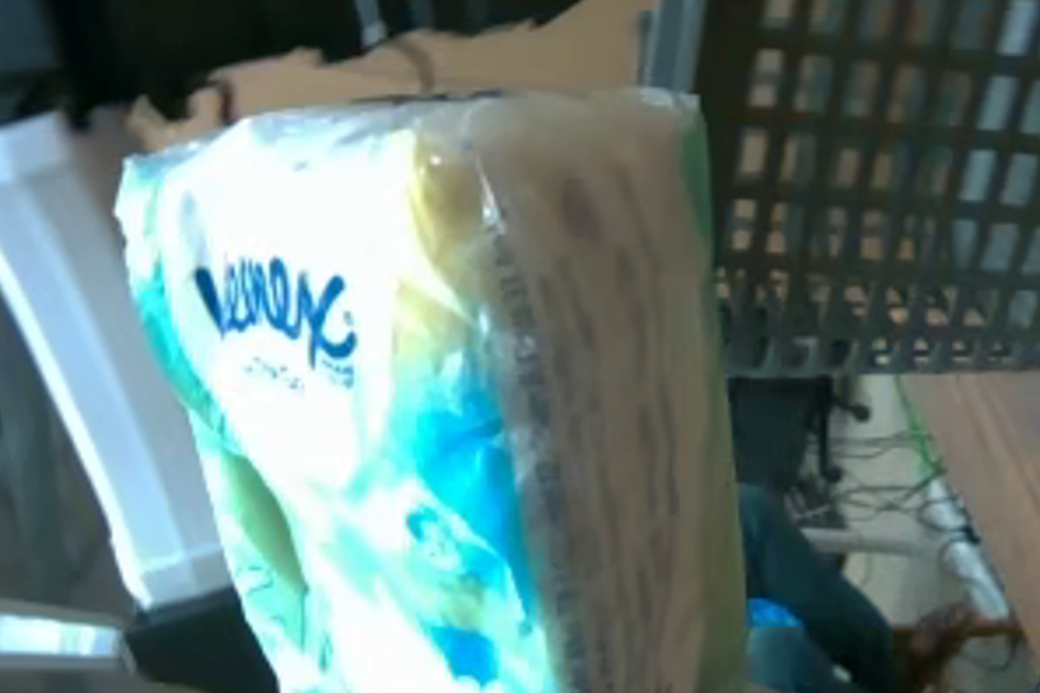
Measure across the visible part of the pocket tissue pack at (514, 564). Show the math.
Real size ~ 4.8 cm
Opposite edges: (239, 590), (738, 544)
Size in pixels = sqrt((738 - 239)**2 + (590 - 544)**2) = 501 px
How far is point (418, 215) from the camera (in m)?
0.072
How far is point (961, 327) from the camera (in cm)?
60.9
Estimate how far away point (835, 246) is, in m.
0.576
